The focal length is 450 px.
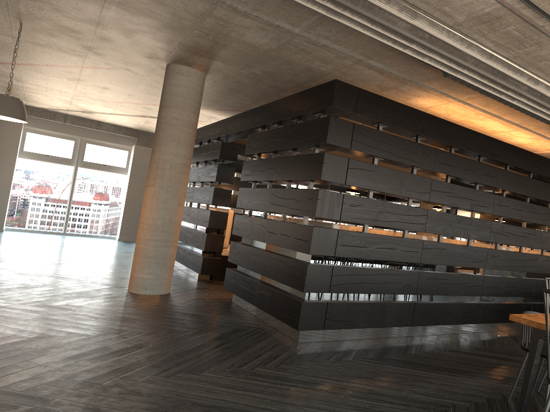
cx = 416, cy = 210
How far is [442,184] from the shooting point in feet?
18.6

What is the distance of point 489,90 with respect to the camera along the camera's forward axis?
430cm

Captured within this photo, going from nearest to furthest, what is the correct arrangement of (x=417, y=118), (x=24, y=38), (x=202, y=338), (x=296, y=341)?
1. (x=202, y=338)
2. (x=296, y=341)
3. (x=417, y=118)
4. (x=24, y=38)

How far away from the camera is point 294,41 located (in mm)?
4694

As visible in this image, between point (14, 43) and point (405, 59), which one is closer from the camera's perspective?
point (405, 59)

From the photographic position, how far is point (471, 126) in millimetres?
7217

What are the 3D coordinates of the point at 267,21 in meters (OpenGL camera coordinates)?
(-1.44, 1.81, -4.27)

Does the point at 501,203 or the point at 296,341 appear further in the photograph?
the point at 501,203

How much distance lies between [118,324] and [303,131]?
2.67 m

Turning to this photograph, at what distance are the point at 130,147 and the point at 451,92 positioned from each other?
11017mm

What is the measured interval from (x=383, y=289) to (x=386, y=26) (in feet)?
9.79

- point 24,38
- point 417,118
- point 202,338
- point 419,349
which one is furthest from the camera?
point 24,38

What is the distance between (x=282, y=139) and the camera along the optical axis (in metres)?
5.47

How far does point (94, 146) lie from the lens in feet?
40.0

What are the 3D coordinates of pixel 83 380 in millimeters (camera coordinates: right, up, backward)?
(-2215, -1130, -2975)

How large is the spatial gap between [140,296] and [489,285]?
461 cm

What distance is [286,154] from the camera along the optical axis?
5.88m

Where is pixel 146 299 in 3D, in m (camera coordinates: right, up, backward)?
(-3.39, -1.12, -5.62)

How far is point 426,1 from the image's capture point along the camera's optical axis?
3543mm

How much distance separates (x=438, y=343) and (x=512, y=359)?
879mm

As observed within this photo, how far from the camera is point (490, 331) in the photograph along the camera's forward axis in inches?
256

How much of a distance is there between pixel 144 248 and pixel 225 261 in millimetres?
1986
